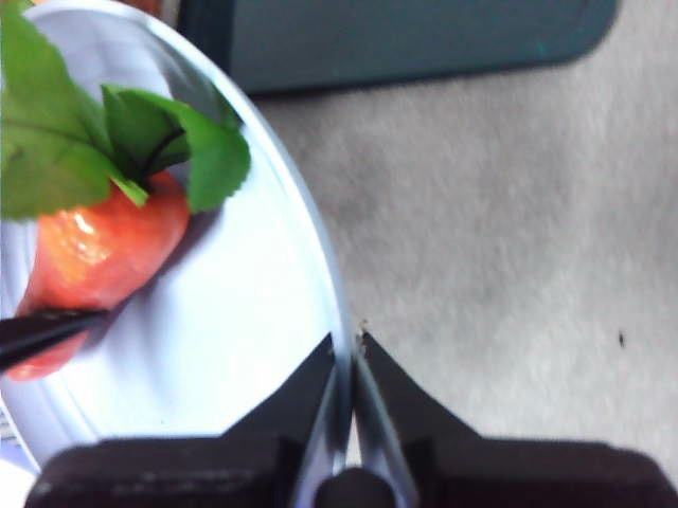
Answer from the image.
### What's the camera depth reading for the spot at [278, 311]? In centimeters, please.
15.5 cm.

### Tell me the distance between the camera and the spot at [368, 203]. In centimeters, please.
25.8 cm.

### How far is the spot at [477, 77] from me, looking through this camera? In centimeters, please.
24.0 cm.

